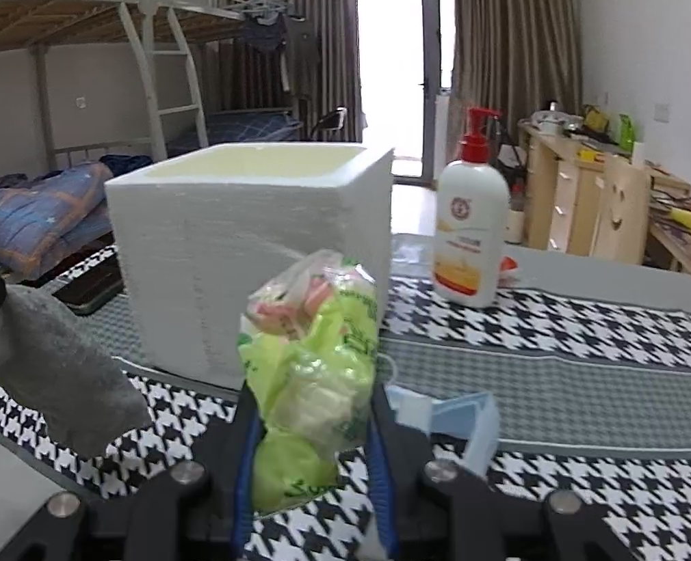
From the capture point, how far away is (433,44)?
3205mm

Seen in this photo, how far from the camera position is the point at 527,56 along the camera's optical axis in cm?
287.1

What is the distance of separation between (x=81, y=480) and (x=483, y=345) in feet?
1.102

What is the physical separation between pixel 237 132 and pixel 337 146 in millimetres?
3088

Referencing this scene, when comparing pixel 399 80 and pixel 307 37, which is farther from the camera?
pixel 399 80

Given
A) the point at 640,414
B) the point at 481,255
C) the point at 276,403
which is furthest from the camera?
the point at 481,255

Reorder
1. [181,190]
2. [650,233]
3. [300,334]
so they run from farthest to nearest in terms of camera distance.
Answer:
[650,233], [181,190], [300,334]

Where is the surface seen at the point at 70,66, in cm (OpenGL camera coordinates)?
(-180.0, 145.5, -209.0)

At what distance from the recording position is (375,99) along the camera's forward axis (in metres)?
3.573

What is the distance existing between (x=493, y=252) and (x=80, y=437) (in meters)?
0.367

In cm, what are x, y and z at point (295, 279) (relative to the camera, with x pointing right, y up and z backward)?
(-1.6, 0.0, -13.5)

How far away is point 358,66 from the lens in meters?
3.371

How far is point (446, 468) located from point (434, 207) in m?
3.221

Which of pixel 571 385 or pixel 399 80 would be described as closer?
pixel 571 385

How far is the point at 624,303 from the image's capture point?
41.9cm

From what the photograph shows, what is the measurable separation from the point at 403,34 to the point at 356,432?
3.894 meters

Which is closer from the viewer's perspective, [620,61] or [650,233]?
[650,233]

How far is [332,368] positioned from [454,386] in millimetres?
239

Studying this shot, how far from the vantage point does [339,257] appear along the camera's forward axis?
14.2 centimetres

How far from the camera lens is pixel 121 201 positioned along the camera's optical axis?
9.86 inches

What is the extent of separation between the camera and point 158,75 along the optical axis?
2925 mm

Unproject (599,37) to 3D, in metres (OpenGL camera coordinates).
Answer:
(1.857, 1.728, -2.219)

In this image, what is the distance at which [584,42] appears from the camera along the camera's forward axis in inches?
100.81
